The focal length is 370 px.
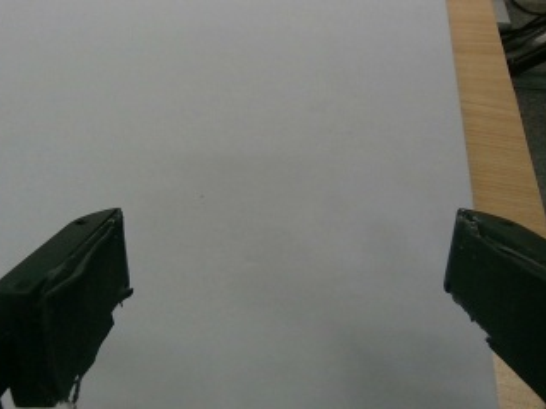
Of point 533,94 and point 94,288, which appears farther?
point 533,94

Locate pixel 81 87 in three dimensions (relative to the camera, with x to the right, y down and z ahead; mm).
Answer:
(-118, -72, 220)

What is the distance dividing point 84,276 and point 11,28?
283mm

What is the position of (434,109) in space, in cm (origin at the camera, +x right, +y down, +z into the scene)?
(8.6, -5.1, 20.4)

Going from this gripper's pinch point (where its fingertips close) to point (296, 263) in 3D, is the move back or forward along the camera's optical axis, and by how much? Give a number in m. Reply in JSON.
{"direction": "forward", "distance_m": 0.044}

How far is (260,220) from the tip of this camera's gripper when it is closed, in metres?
0.056

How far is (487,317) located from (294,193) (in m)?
0.103

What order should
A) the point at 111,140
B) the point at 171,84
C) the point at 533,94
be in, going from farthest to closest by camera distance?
the point at 533,94 → the point at 171,84 → the point at 111,140

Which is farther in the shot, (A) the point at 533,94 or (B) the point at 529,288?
(A) the point at 533,94

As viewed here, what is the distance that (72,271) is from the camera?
2.68 inches

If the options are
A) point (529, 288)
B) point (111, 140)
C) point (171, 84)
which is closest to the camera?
point (529, 288)

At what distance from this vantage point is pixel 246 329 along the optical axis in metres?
0.142

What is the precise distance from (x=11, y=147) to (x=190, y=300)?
138 millimetres

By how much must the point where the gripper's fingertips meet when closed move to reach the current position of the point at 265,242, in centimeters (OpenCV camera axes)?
(-0.6, 1.0, 4.9)

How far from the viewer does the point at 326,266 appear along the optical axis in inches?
6.12

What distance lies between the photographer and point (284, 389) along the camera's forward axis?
0.131 meters

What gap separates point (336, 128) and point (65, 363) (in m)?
0.166

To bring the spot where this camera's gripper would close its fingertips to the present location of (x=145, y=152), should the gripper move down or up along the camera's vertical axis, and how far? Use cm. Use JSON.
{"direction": "up", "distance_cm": 3.4}

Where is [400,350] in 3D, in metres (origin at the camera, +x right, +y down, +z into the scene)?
(0.046, 0.053, 0.138)

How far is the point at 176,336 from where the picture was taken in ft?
0.461

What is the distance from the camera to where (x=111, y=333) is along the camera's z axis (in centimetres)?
14.1

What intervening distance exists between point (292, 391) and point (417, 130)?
0.141m

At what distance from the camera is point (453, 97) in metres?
0.209

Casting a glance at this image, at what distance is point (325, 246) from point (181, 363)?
0.074m

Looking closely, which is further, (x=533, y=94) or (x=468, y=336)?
(x=533, y=94)

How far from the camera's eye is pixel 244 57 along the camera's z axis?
0.233 meters

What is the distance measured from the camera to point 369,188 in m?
0.177
